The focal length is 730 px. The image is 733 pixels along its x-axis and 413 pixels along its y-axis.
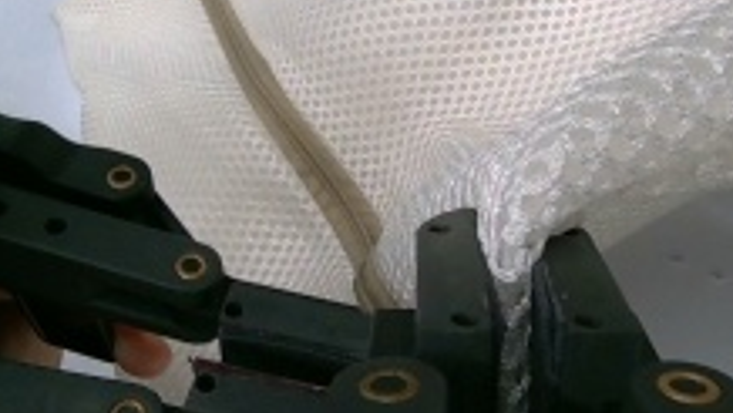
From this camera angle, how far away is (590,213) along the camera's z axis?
99mm

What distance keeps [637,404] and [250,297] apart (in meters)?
0.067

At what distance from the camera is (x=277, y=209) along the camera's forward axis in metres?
0.206

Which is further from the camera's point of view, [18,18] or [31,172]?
[18,18]

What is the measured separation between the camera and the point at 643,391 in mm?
65

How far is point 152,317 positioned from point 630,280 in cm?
10.8

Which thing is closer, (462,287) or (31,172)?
(462,287)

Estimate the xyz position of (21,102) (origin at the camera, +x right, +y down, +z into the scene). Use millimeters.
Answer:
(-164, -49, 368)

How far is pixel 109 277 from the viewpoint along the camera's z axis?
0.466ft

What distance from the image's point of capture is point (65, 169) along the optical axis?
0.152 m

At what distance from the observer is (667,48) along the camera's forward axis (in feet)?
0.320

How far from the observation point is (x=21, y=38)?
15.48 inches

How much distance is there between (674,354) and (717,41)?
87mm

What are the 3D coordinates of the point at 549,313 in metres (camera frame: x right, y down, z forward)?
(0.021, 0.012, 0.081)

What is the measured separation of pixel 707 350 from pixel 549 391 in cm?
9.8

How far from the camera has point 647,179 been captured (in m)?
0.098
